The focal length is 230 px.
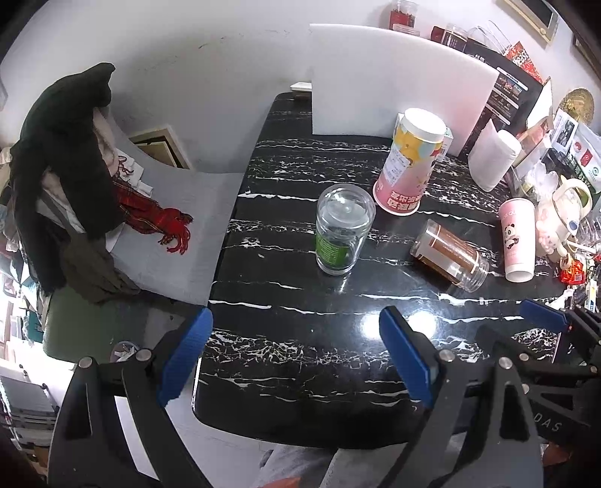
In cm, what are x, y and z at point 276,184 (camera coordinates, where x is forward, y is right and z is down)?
(41.0, -3.6, -10.0)

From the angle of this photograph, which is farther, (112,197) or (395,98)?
(112,197)

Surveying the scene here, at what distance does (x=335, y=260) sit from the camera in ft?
0.89

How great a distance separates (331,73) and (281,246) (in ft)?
1.08

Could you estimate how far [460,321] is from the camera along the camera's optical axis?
272 millimetres

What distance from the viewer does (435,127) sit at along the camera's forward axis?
23.0 cm

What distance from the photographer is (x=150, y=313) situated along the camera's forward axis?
3.350ft

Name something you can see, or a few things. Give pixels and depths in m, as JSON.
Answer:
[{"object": "grey seat", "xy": [172, 273], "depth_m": 0.658}, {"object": "white wall", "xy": [210, 59], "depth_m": 0.490}, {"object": "black marble-patterned bench", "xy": [286, 346], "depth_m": 0.284}]

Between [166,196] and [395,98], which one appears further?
[166,196]

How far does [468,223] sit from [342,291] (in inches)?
11.16

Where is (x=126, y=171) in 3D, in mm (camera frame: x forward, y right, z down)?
(618, -594, -240)

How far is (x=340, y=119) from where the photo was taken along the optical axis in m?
0.43

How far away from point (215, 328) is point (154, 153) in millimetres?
875

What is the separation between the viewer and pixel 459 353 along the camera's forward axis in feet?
0.82

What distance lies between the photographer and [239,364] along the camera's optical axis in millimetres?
274

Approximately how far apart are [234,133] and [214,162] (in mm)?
200

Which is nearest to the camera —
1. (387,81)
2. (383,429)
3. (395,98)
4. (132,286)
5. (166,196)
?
(383,429)

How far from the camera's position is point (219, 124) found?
71.9 centimetres
